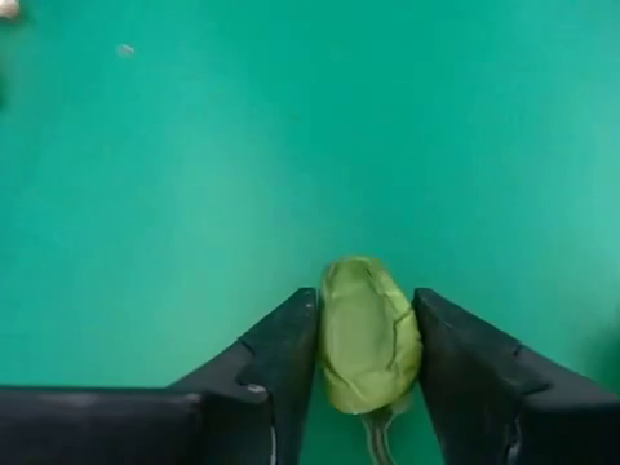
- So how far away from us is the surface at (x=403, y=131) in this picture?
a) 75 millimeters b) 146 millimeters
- b
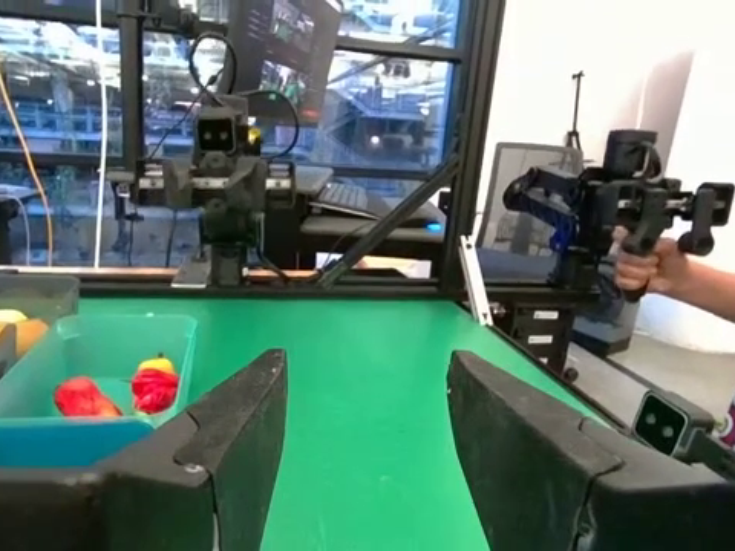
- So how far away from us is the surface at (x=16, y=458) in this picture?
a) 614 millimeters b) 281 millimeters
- b
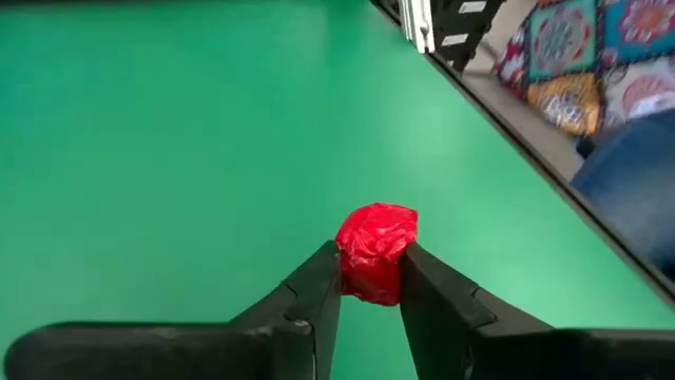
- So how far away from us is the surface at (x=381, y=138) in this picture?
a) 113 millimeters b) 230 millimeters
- b
